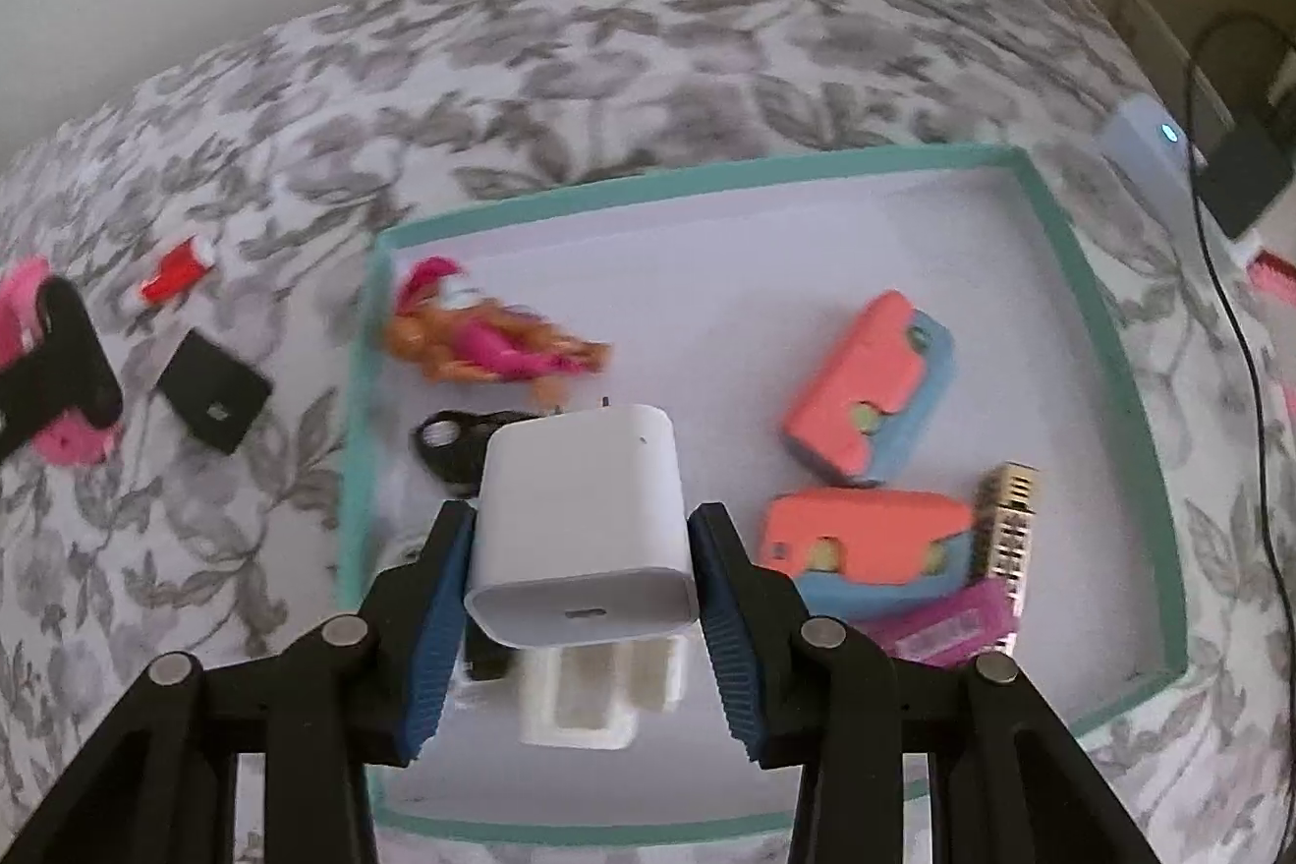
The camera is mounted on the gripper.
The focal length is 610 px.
* **the white charger cube near column 584, row 547 est. width:** 1.5 inches
* **true distance the tray near column 720, row 280 to the white charger cube near column 584, row 547:** 6.2 inches
